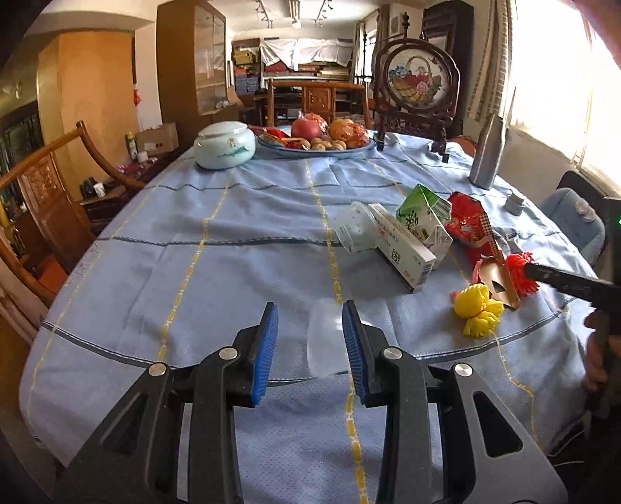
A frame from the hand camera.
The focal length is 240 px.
1. Which of the two, the spot at pixel (x=128, y=290) or the spot at pixel (x=350, y=70), is further from the camera?
the spot at pixel (x=350, y=70)
2. The red snack bag @ (x=468, y=221): more than 7 in from the lens or not? Answer yes or no.
yes
3. how far away is the steel bottle @ (x=485, y=155) from the spot at pixel (x=237, y=440)
25.9 in
